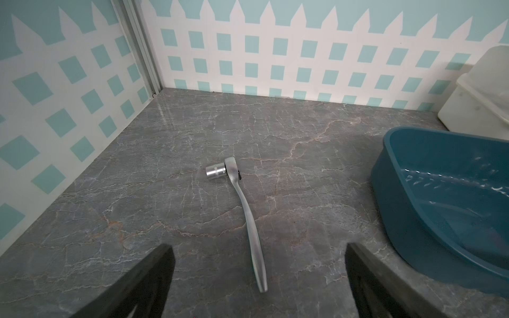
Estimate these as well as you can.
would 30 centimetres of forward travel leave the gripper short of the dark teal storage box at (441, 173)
Nope.

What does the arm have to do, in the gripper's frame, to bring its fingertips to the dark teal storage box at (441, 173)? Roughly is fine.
27 centimetres right, 5 centimetres down, 16 centimetres forward.

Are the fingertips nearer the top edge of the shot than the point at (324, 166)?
Nope.

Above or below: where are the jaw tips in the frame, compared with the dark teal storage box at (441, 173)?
Below.

